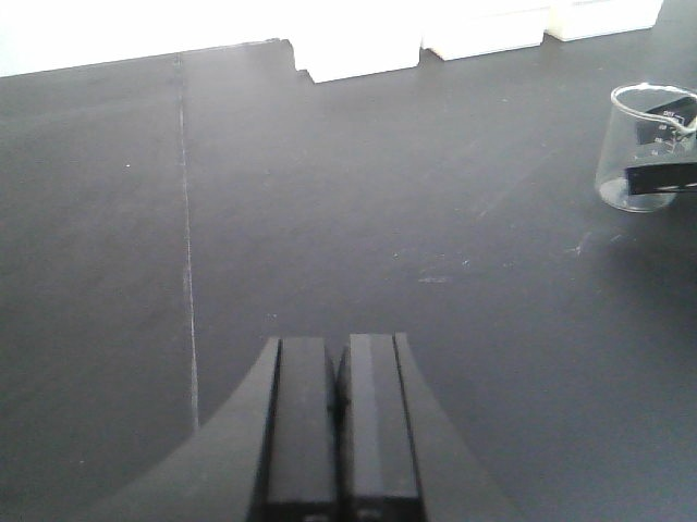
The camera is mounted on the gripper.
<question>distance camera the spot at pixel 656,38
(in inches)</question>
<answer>Close to 26.3 in.</answer>
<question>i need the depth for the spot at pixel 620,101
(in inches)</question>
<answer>It's 14.4 in away.</answer>
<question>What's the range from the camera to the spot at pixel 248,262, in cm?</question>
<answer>Looks like 36.7 cm.</answer>
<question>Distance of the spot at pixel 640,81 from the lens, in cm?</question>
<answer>About 56.4 cm.</answer>
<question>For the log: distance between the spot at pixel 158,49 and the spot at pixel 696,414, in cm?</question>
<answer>75.8 cm</answer>
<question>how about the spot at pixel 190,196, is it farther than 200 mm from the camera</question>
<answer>Yes</answer>
